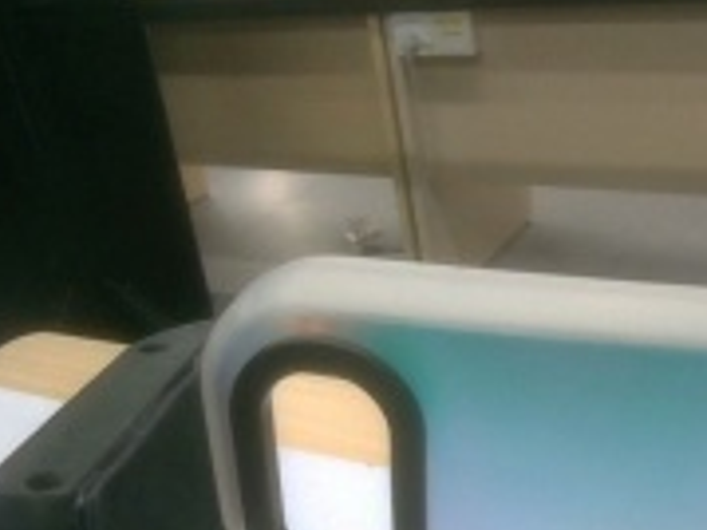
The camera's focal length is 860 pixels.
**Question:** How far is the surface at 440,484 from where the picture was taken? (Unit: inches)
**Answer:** I'd estimate 3.0 in.

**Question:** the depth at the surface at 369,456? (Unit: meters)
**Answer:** The surface at 369,456 sits about 0.505 m away.

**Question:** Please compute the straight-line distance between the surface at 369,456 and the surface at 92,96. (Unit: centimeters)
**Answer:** Approximately 111.3 cm.

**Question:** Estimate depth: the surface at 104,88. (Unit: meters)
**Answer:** Looks like 1.450 m.

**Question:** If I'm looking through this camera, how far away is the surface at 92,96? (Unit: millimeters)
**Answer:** Its depth is about 1463 mm.

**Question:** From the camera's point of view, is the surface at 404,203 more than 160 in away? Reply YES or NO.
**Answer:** NO

